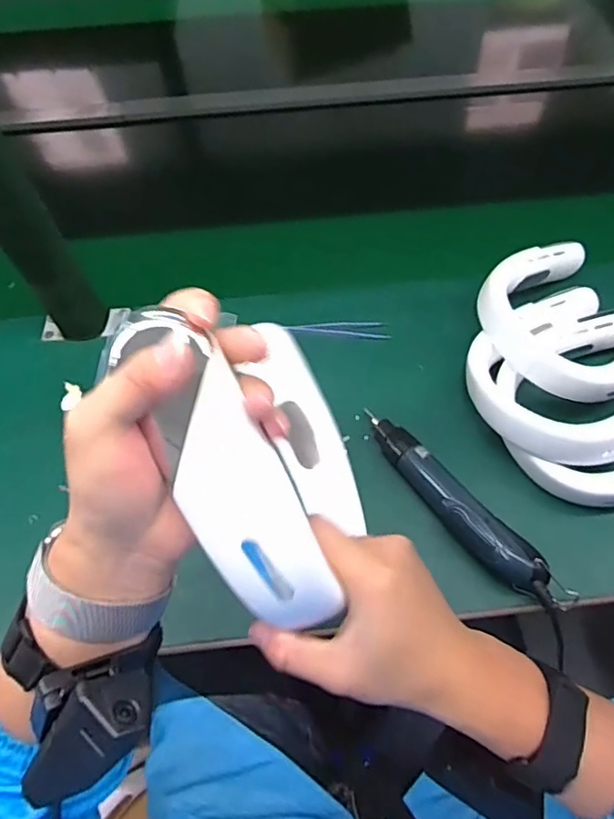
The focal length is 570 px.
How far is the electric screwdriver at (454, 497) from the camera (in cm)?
54.8
